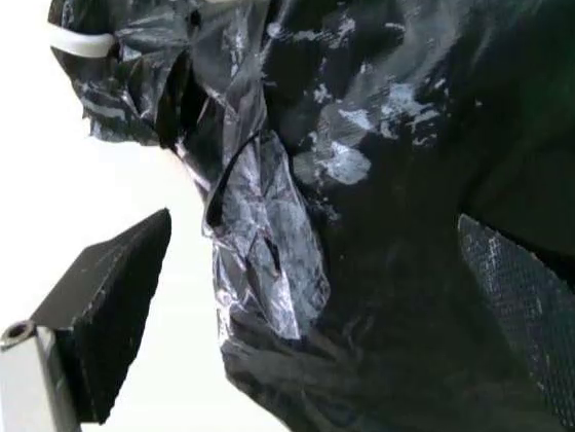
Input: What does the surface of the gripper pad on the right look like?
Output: It has a fine, bumpy grid-like texture.
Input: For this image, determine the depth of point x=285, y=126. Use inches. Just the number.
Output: 5.4
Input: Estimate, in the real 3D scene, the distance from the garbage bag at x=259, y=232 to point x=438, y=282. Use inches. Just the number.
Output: 3.2
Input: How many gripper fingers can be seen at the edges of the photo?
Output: Two gripper fingers can be seen.
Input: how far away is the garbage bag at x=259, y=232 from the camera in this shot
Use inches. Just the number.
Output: 6.2
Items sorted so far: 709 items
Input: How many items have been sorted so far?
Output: 709 items
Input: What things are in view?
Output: Black plastic bag, two gripper fingers, white surface
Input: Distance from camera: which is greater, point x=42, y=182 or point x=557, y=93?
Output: point x=42, y=182
